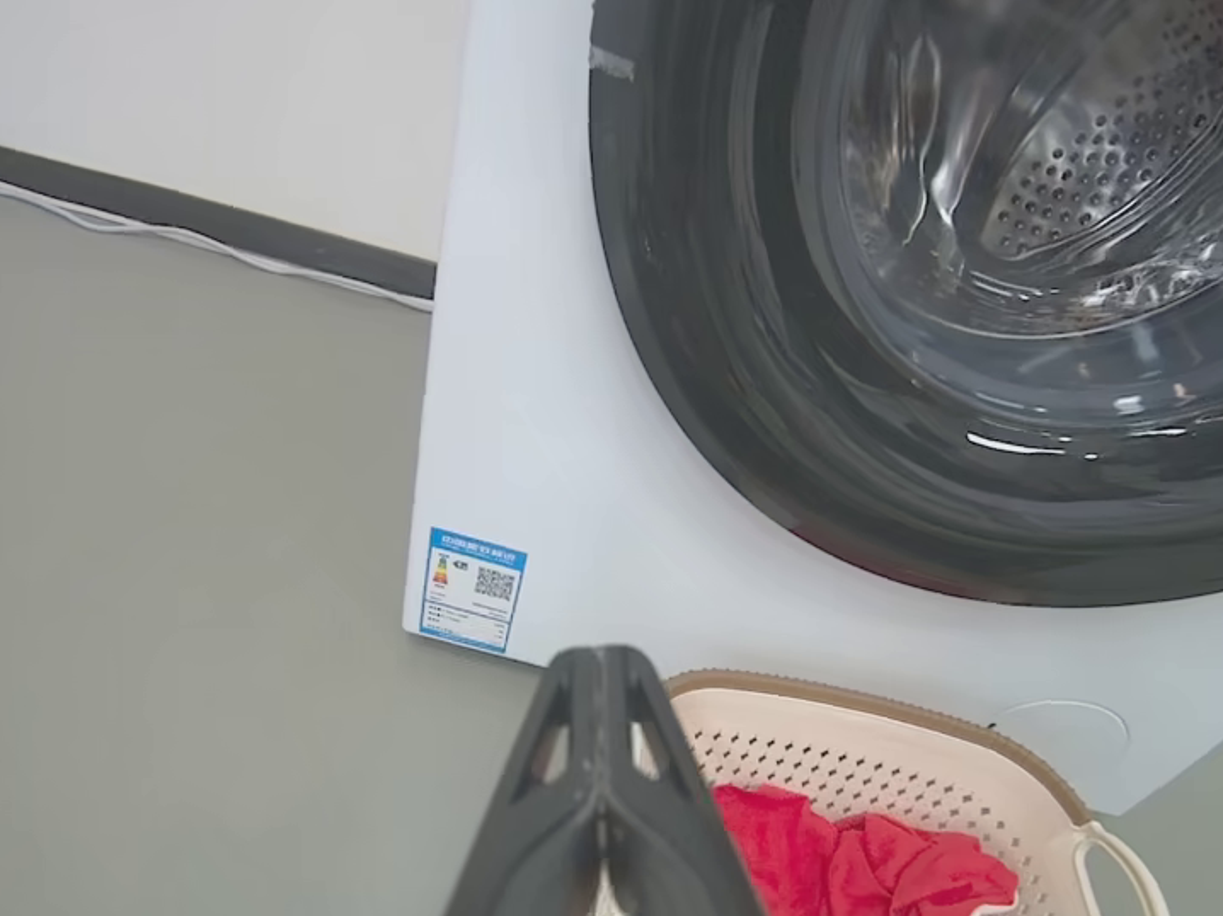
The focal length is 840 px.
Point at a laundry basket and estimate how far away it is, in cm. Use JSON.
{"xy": [867, 753], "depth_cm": 54.7}
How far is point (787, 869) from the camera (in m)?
0.530
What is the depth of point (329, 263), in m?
1.056
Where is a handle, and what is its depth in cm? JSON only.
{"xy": [1096, 838], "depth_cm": 48.6}
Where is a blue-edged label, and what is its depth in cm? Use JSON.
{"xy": [474, 569], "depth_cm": 58.2}
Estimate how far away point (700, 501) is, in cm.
50.9
